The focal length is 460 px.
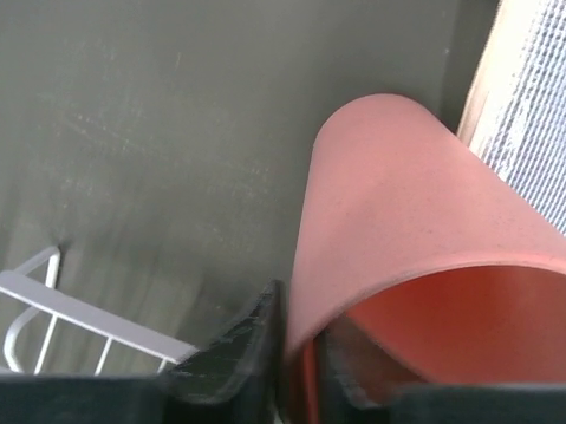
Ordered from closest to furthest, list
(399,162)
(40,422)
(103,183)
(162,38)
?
1. (40,422)
2. (399,162)
3. (162,38)
4. (103,183)

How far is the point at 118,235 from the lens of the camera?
243mm

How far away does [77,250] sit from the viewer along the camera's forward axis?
0.247 meters

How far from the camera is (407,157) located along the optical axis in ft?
0.446

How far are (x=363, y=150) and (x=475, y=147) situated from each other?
0.071 meters

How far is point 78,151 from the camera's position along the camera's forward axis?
0.760ft

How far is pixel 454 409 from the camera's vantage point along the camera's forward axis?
32 millimetres

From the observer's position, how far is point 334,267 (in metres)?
0.104

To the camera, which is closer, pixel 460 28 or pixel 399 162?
pixel 399 162

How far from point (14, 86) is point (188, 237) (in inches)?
4.22

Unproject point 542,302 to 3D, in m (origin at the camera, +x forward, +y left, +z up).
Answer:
(0.126, -0.074, -0.026)

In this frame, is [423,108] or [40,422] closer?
[40,422]

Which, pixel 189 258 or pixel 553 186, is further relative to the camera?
pixel 189 258

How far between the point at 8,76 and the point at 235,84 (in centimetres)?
10.7

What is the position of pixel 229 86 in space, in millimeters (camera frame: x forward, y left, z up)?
(217, 24, 58)

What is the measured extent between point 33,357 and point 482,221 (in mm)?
264

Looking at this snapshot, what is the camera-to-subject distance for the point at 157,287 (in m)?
0.249

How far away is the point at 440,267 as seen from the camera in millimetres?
85

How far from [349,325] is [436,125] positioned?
110mm

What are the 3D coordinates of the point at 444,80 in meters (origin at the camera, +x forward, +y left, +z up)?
(0.208, -0.074, 0.060)

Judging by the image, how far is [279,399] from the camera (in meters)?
0.106

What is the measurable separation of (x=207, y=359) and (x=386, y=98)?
159 millimetres

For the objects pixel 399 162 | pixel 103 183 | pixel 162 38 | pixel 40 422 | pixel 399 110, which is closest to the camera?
pixel 40 422
